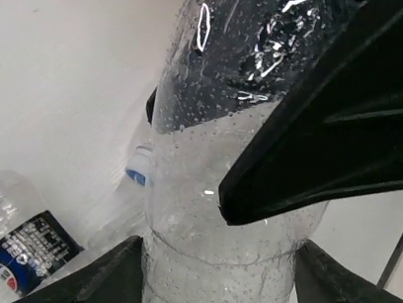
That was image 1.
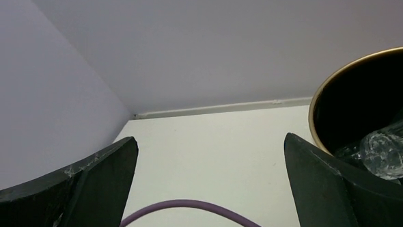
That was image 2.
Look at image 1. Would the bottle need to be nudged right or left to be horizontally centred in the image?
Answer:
Right
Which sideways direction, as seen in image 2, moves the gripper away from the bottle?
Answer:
Left
